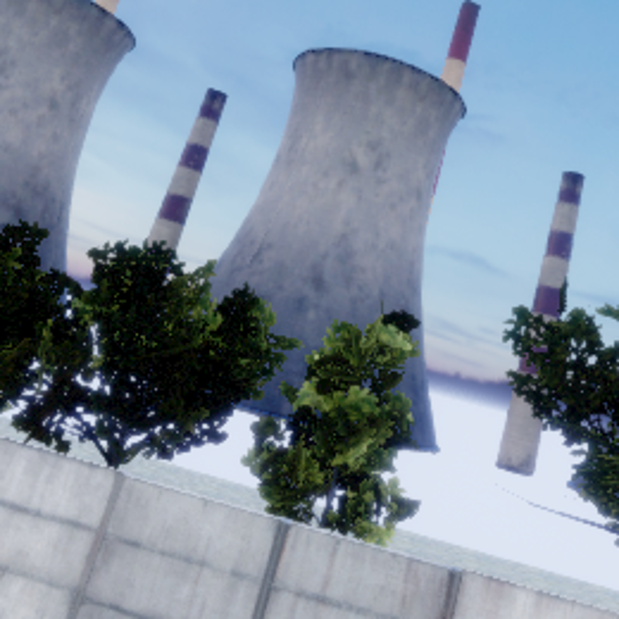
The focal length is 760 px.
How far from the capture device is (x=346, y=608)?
13525 millimetres

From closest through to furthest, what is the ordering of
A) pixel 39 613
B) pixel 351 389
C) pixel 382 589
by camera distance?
1. pixel 382 589
2. pixel 39 613
3. pixel 351 389

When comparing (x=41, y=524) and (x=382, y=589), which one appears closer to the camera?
(x=382, y=589)

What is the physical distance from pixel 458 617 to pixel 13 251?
1272 centimetres

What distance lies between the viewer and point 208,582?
13953 millimetres

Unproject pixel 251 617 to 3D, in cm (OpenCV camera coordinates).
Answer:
(-71, 462, 1379)

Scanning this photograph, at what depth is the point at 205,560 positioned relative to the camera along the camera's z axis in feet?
45.9

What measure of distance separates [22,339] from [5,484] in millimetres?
5367

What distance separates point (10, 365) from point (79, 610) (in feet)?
20.2

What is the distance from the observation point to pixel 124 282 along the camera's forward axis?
19.2m

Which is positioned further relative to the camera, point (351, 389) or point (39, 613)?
point (351, 389)

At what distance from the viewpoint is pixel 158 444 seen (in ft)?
61.7

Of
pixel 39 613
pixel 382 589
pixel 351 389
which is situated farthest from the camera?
pixel 351 389

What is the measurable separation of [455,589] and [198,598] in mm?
4108

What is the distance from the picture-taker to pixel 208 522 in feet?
46.0

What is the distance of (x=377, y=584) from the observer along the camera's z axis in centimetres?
1345

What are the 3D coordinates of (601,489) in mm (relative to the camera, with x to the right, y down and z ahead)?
(6371, 3702, 16785)

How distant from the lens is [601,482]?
1657 cm

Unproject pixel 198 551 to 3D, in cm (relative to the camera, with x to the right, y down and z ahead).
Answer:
(-159, 366, 1401)

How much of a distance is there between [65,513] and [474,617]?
22.8 feet

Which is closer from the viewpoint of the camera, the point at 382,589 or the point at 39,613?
the point at 382,589

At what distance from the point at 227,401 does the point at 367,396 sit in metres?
3.81

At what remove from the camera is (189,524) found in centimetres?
1407
